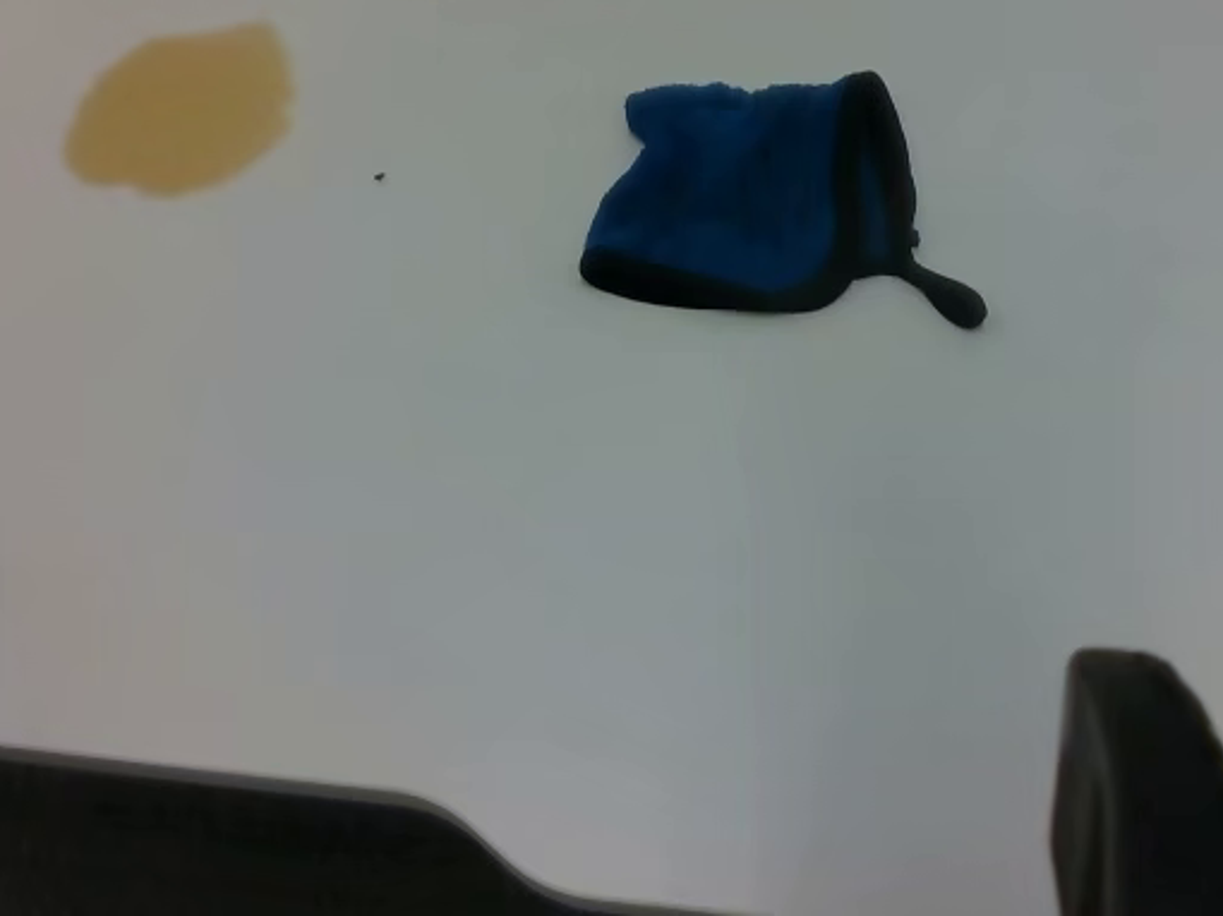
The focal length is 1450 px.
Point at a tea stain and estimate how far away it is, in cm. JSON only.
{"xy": [178, 106], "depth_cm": 61.3}
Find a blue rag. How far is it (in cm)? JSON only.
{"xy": [754, 200], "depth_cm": 58.0}
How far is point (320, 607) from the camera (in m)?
0.49
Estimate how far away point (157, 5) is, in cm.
64.5
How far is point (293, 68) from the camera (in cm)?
62.4
